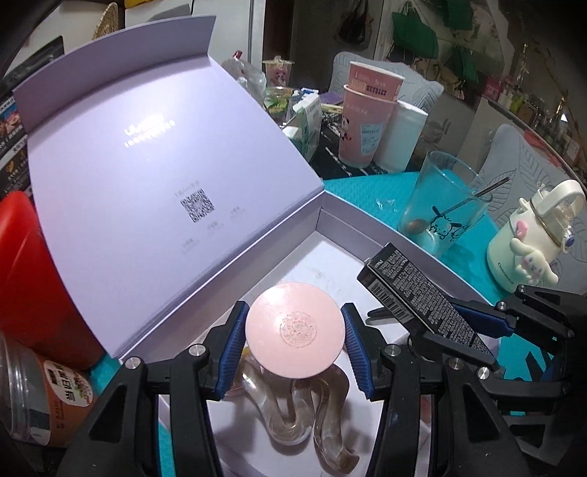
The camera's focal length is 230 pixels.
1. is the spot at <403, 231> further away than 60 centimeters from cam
no
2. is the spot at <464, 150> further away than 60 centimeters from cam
yes
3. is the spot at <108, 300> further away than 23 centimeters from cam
no
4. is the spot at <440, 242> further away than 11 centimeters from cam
yes
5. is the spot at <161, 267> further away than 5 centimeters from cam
yes
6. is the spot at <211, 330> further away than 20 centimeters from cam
no
